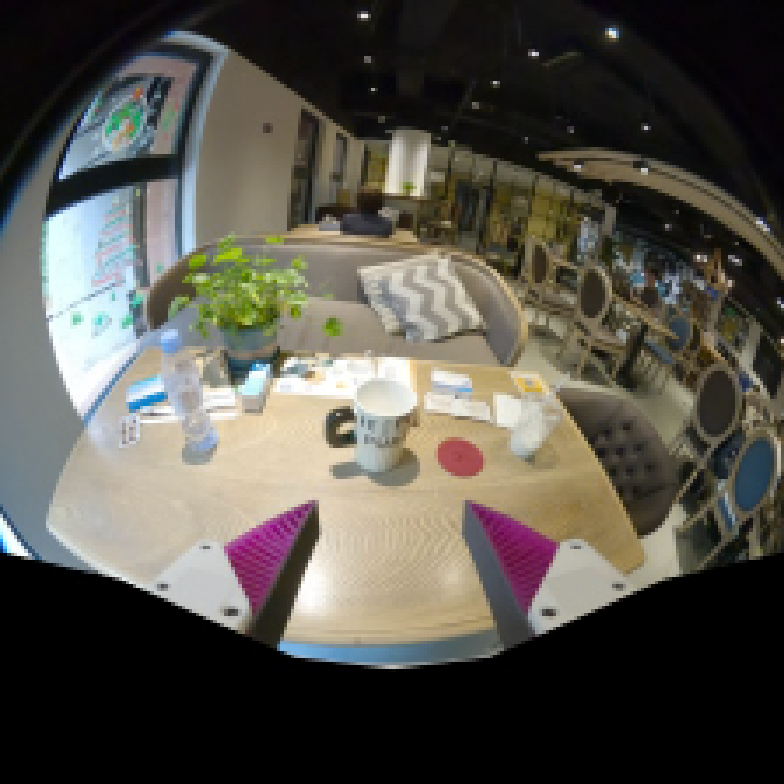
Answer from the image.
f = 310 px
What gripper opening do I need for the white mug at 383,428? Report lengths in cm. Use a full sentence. Edge to edge, the white mug at 383,428 spans 12 centimeters.
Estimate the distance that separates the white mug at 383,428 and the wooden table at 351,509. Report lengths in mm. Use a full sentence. From the white mug at 383,428 to the wooden table at 351,509 it is 131 millimeters.
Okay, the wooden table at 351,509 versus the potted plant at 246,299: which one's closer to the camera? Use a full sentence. Comparing the wooden table at 351,509 and the potted plant at 246,299, the smaller distance from the camera belongs to the wooden table.
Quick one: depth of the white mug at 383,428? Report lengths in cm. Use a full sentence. The distance from the camera to the white mug at 383,428 is 41 centimeters.
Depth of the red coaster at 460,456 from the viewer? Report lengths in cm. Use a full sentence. The z-distance from the camera to the red coaster at 460,456 is 54 centimeters.
